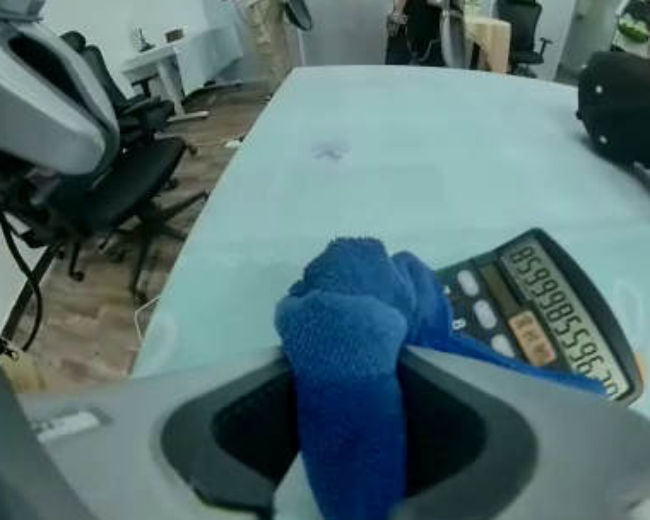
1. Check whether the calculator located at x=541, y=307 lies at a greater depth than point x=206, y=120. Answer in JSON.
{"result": false}
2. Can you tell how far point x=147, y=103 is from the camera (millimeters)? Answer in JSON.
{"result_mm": 923}
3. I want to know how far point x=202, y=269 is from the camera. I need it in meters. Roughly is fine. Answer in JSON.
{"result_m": 0.19}
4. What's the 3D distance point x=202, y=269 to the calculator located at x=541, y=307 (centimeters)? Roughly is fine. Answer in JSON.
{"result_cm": 22}
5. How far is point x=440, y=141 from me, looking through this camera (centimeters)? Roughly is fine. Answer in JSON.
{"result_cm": 26}
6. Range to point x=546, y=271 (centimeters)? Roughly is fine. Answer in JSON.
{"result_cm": 11}
